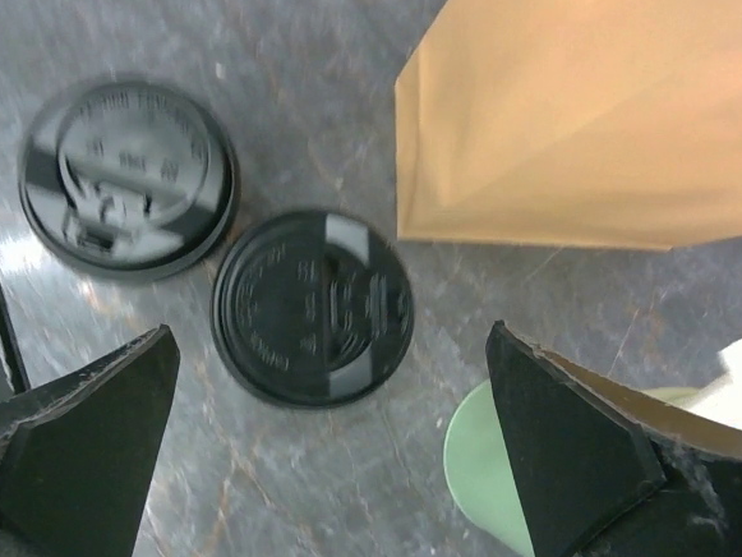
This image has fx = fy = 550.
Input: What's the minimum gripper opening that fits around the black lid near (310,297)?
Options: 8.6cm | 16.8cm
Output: 8.6cm
